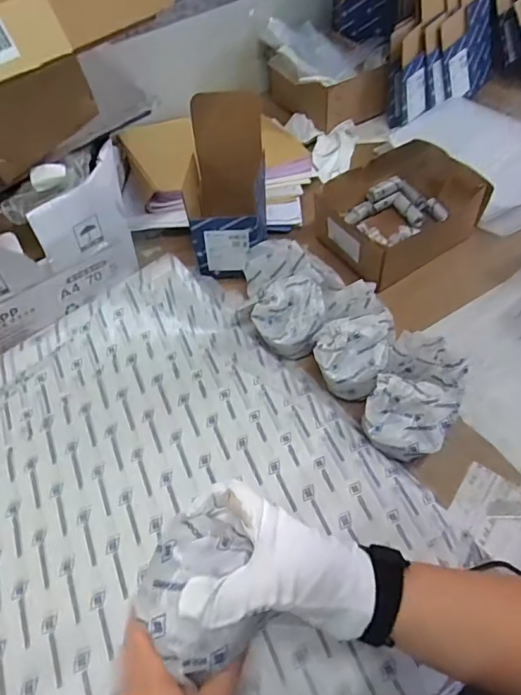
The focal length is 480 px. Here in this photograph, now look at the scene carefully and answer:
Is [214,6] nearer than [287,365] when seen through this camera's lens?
No

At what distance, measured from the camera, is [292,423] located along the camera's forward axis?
565 millimetres

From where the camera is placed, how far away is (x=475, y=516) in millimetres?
529

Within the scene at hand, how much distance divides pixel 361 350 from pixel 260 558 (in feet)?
1.03

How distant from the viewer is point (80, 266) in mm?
617

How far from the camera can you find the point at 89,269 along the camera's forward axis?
630mm

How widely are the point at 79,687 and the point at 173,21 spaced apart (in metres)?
0.94

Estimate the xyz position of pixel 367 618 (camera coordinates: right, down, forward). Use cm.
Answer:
(7.1, 17.9, 32.0)

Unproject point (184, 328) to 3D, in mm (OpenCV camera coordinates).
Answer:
(-102, -25, 645)

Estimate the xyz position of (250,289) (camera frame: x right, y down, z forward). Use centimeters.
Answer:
(-1.5, -8.1, 68.1)

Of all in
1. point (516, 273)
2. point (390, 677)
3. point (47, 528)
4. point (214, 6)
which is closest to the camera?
point (390, 677)

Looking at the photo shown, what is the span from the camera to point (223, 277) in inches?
28.53

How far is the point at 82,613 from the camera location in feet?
1.50

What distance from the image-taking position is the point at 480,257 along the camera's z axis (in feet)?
2.49

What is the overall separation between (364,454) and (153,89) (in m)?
0.72

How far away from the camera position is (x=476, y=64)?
3.201 feet

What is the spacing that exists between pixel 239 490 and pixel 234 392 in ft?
0.76

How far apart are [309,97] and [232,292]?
0.46 metres

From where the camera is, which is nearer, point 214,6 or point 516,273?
point 516,273

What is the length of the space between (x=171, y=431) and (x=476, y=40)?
964mm

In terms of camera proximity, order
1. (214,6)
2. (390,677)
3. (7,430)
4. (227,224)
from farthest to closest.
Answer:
(214,6) → (227,224) → (7,430) → (390,677)

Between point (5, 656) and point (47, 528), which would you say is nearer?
point (5, 656)

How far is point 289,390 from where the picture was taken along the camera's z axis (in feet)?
1.95
